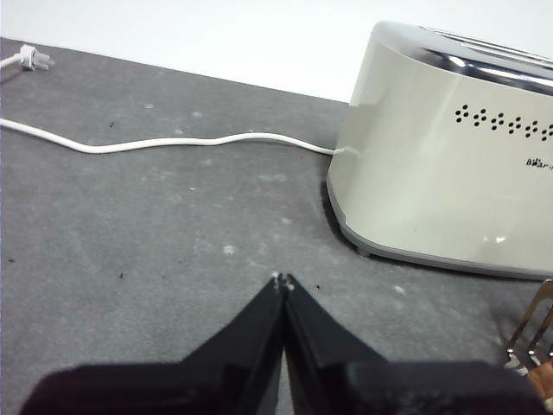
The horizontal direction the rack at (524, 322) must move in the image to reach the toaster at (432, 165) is left.
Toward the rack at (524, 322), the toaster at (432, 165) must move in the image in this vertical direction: down.
